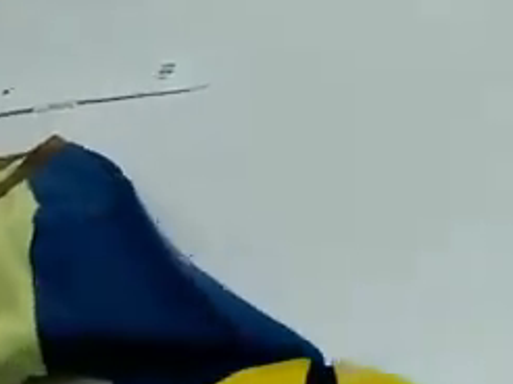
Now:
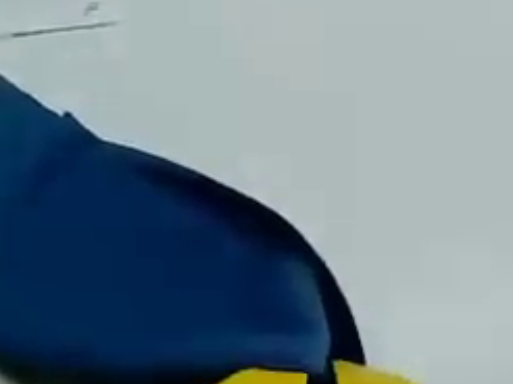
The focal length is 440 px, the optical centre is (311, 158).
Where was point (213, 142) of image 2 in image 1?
[346, 245]
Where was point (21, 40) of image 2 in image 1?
[89, 107]
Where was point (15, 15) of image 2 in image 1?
[77, 77]
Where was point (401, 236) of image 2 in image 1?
out of view
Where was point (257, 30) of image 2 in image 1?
[364, 93]
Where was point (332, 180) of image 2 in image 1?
[488, 285]
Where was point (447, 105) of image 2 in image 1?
out of view
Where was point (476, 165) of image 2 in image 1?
out of view
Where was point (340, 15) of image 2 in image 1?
[450, 69]
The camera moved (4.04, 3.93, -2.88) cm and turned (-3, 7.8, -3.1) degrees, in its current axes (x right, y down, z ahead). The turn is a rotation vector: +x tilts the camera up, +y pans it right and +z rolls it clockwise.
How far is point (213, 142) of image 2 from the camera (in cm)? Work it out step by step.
Match in image 1: (346, 245)
Lens distortion: small
Without the rotation = (346, 245) rotated by (3, -7.8, 3.1) degrees = (282, 221)
Shift in y = 221 - 142 = 79 px
Pixels from centre = 221 - 158 = 63 px
Depth = (focal length · move down - pixels from centre · move ahead) / shift = (440 · 3.93 - 63 · (-2.88)) / 79 = (1729.2 - (-181.44)) / 79 = 1910.64 / 79 = 24.2 cm
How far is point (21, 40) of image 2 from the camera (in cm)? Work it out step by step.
Match in image 1: (89, 107)
Lens distortion: too large to triangulate
Estimated depth ≈ 33.1 cm
